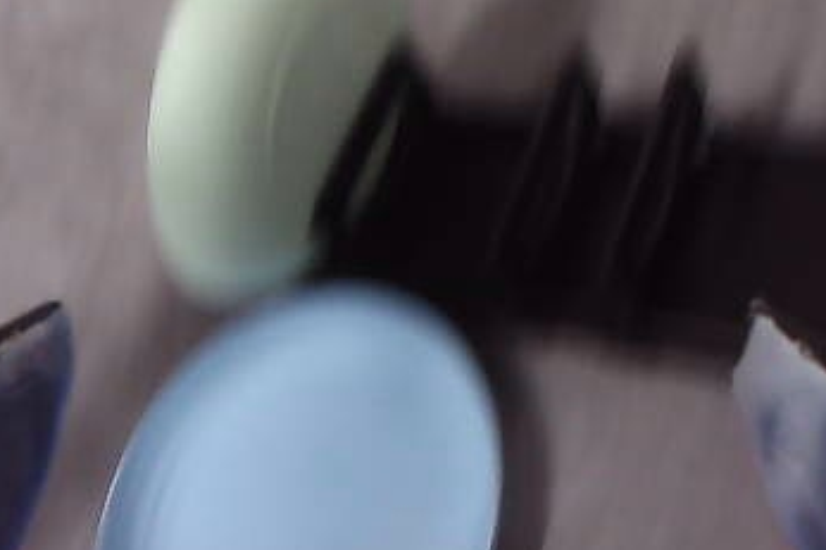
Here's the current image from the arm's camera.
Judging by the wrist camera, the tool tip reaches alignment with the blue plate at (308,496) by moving down.
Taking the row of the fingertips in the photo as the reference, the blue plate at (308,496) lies below it.
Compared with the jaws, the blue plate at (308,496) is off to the left.
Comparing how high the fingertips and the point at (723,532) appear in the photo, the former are higher.
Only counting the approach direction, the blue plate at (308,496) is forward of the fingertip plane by 11 inches.
